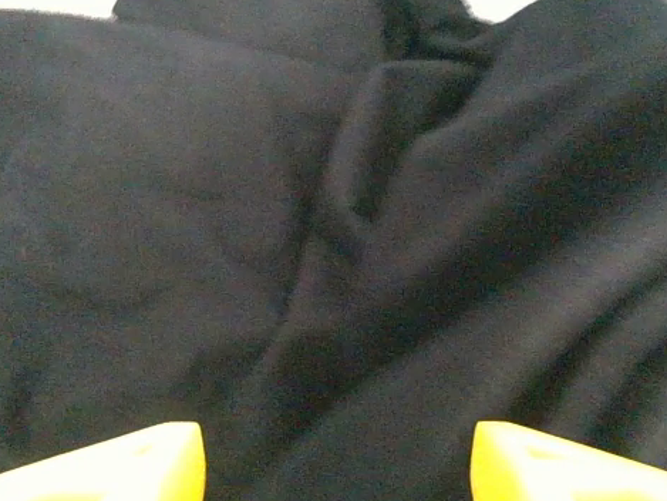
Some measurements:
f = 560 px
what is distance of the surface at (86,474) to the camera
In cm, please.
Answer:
7.2 cm.
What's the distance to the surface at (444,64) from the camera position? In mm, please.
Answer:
252 mm.
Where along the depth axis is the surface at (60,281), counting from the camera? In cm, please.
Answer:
21.4 cm.
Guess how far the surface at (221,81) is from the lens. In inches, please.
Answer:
10.1 in.
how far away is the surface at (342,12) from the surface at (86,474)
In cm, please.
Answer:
28.3 cm.
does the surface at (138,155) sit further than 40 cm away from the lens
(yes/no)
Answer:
No.
